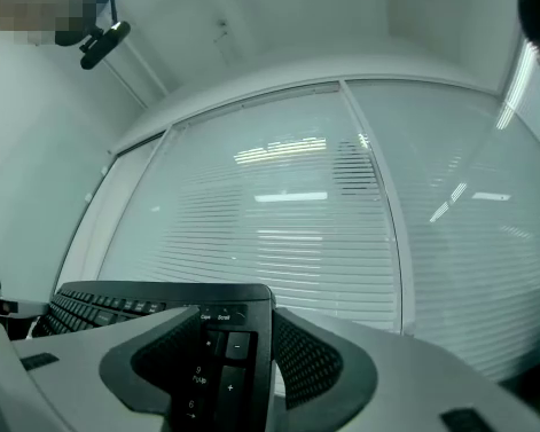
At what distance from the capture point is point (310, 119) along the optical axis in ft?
2.50

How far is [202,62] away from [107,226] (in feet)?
6.34

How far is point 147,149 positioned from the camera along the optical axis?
1.26 meters

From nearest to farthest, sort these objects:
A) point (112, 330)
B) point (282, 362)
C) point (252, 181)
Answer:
point (112, 330) → point (282, 362) → point (252, 181)

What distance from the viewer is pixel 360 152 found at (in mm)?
587

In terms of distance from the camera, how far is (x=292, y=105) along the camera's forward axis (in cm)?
86.8

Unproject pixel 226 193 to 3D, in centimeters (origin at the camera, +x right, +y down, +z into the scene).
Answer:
(-16.8, -9.1, 65.9)

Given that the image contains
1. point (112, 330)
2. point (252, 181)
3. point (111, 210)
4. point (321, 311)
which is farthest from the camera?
point (111, 210)

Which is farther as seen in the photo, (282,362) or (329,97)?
(329,97)

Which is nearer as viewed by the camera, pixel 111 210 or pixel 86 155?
pixel 111 210

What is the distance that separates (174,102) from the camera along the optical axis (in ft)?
4.82

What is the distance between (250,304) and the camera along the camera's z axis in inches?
4.17

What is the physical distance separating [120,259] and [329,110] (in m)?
1.23

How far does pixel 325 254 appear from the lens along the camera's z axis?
0.45m

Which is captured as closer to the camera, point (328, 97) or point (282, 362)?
point (282, 362)

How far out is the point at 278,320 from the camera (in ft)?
0.32

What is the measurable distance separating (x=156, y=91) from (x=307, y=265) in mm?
2744

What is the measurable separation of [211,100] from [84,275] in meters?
1.61

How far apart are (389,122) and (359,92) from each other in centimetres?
29.6

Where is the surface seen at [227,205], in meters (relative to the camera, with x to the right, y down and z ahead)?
(-0.155, -0.039, 0.623)

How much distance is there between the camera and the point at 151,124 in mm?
1355

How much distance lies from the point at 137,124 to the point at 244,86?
59.53 inches

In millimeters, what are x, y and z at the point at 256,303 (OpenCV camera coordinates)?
(-8, 57, 106)
